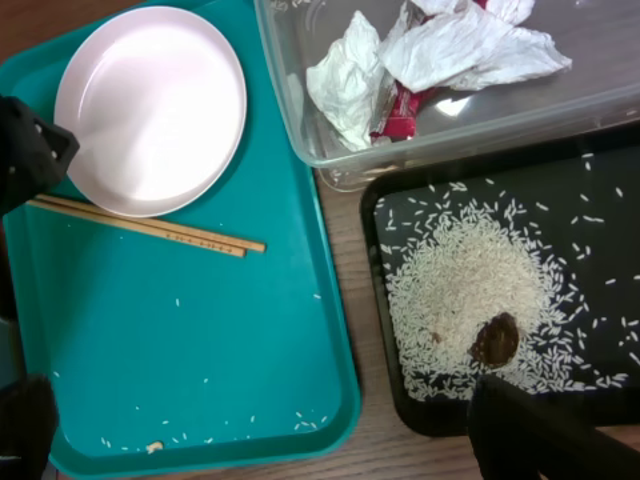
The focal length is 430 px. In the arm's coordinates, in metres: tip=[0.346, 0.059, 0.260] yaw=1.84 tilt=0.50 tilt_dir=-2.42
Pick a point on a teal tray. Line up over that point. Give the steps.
Teal tray: pixel (186, 335)
Spot straight below the gripper: (335, 290)
Error right in the image ~ -0.132 m
Error up in the image ~ -0.046 m
Image right, in the arm's axes = (cos(yaw), sin(yaw)) = (cos(1.84), sin(1.84)) = (-0.266, 0.964)
Image up, in the arm's axes = (-sin(yaw), cos(yaw)) = (-0.964, -0.266)
Move = error right * image right + error up * image up = -0.132 * (-0.266, 0.964) + (-0.046) * (-0.964, -0.266) = (0.079, -0.115) m
Goal = tip + move = (0.346, 0.059) + (0.079, -0.115) = (0.425, -0.056) m
Length of the move = sqrt(0.079**2 + (-0.115)**2) = 0.140 m
Already lined up (within 0.02 m)? 0.140 >= 0.02, so no
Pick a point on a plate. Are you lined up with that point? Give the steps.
Plate: pixel (150, 108)
Spot straight below the gripper: (335, 290)
Error right in the image ~ -0.171 m
Error up in the image ~ 0.160 m
Image right, in the arm's axes = (cos(yaw), sin(yaw)) = (cos(1.84), sin(1.84)) = (-0.266, 0.964)
Image up, in the arm's axes = (-sin(yaw), cos(yaw)) = (-0.964, -0.266)
Move = error right * image right + error up * image up = -0.171 * (-0.266, 0.964) + 0.160 * (-0.964, -0.266) = (-0.109, -0.207) m
Goal = tip + move = (0.346, 0.059) + (-0.109, -0.207) = (0.237, -0.148) m
Length of the move = sqrt((-0.109)**2 + (-0.207)**2) = 0.234 m
Lined up (within 0.02 m)? 0.234 >= 0.02, so no
